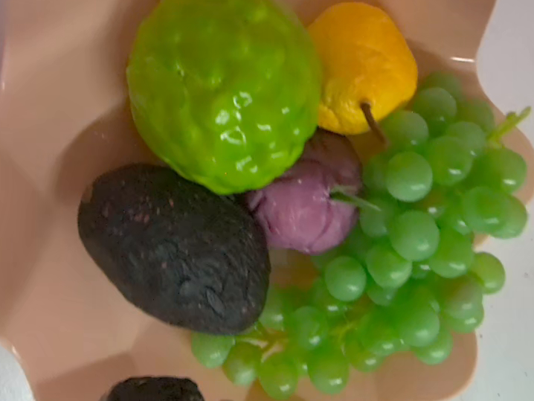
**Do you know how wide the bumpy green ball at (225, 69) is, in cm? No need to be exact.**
It's about 7 cm across.

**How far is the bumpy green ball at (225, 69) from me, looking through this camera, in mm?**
Estimated at 163 mm.

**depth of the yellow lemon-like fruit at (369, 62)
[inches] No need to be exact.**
I'd estimate 8 in.

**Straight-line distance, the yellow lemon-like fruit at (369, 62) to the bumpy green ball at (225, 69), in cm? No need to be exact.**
Roughly 6 cm.

